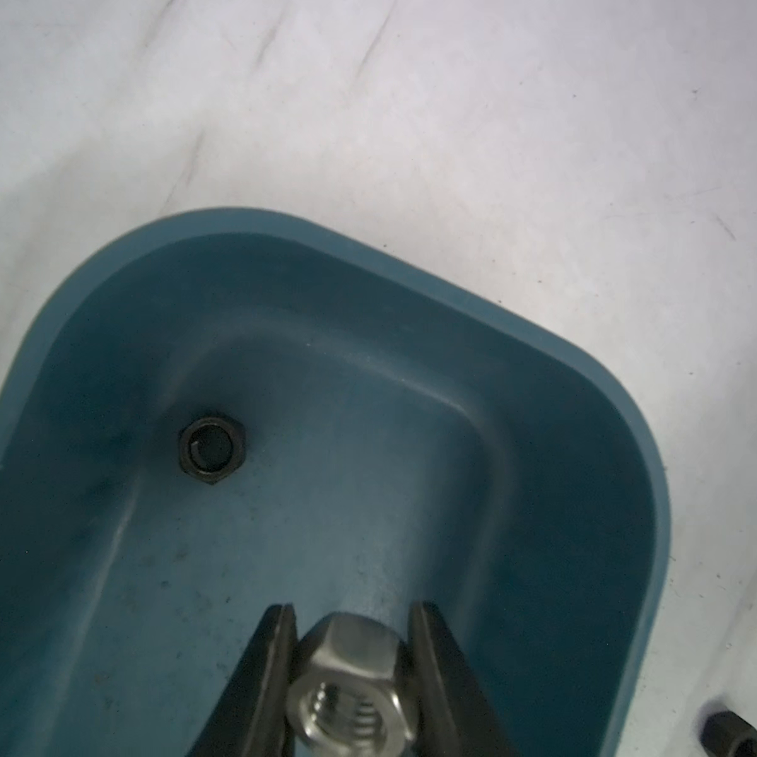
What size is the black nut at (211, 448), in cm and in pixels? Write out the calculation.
Physical size: about 2.1 cm
Opposite edges: (211, 416), (211, 484)
Size in pixels = 484 - 416 = 68 px
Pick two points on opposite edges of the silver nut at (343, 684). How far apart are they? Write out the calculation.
Physical size: about 2.1 cm
Opposite edges: (290, 684), (413, 684)
Size in pixels = 413 - 290 = 123 px
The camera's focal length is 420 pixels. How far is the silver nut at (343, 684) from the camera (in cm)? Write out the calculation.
Distance = focal length * physical size / size in pixels = 420 * 2.1 / 123 = 7.2 cm
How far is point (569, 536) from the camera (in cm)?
13.6
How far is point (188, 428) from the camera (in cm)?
14.0
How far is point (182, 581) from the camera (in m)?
0.15
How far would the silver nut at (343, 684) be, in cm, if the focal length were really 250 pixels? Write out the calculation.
Distance = focal length * physical size / size in pixels = 250 * 2.1 / 123 = 4.3 cm
